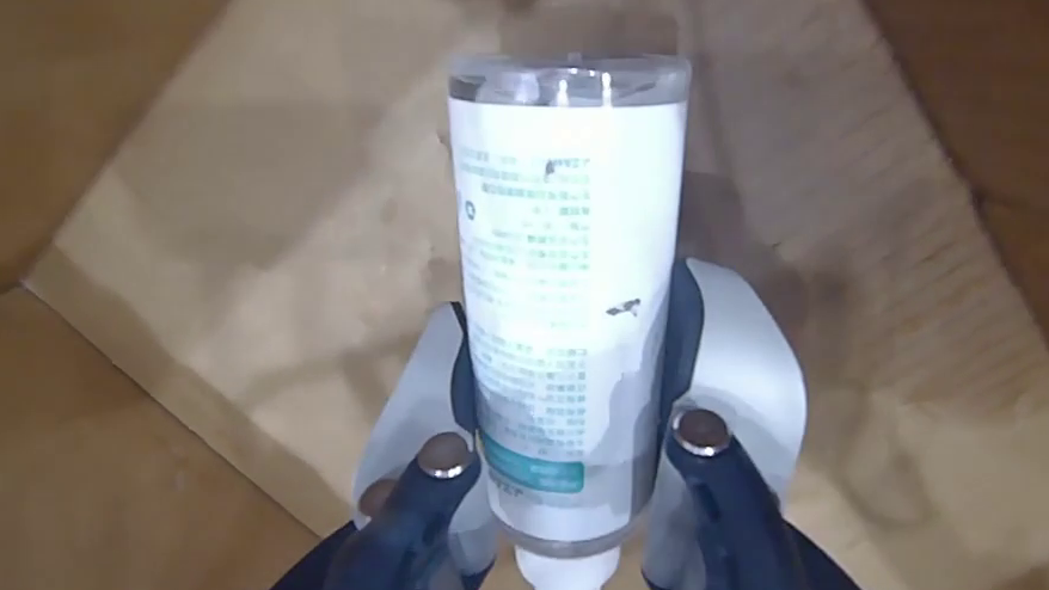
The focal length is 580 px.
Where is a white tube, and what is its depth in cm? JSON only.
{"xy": [562, 274], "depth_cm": 8.9}
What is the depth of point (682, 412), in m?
0.089
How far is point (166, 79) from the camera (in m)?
0.132
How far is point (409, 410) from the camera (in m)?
0.100
